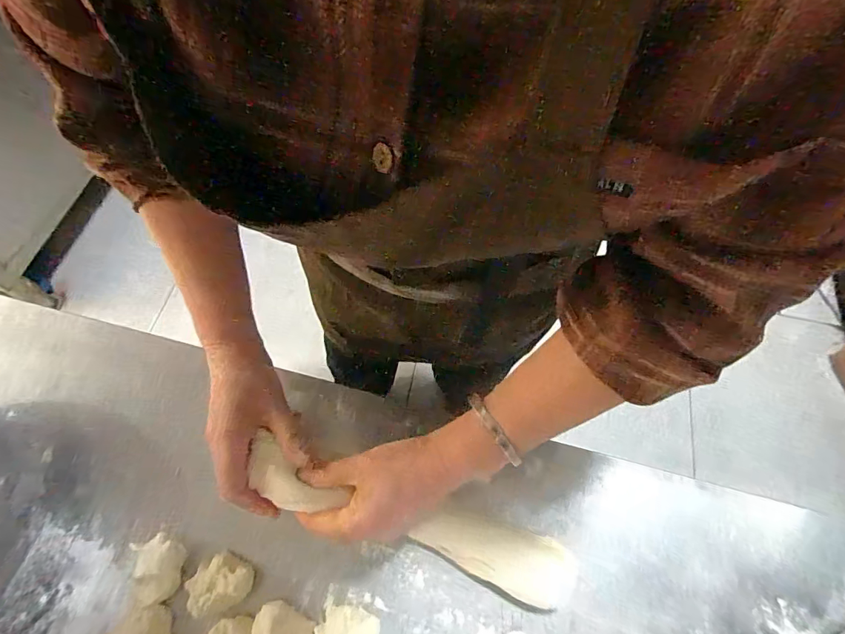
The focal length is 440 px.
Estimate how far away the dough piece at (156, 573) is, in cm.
36.7
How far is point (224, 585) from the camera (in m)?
0.353
